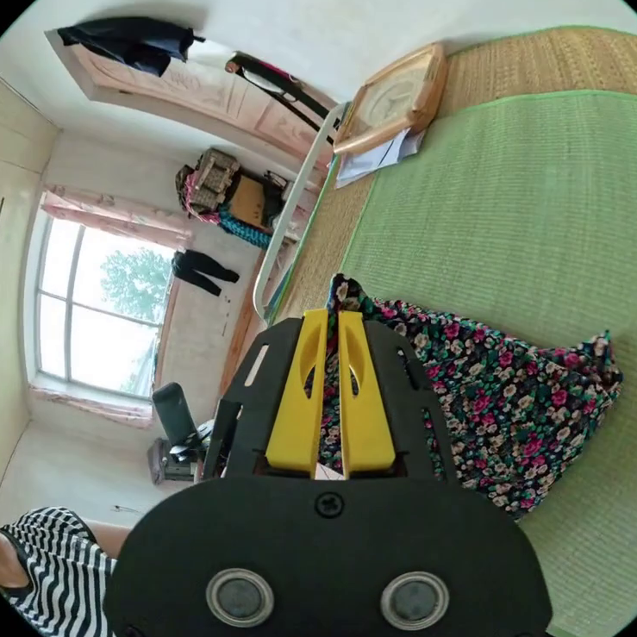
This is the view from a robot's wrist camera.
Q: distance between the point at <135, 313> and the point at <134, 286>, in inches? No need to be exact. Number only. 14
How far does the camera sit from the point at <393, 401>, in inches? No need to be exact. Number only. 3
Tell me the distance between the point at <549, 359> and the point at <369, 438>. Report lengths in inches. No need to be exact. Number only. 9
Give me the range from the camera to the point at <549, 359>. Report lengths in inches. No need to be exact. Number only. 7
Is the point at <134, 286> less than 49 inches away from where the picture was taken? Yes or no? no
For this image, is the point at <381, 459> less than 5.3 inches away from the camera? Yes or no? yes
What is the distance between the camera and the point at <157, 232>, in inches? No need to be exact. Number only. 92
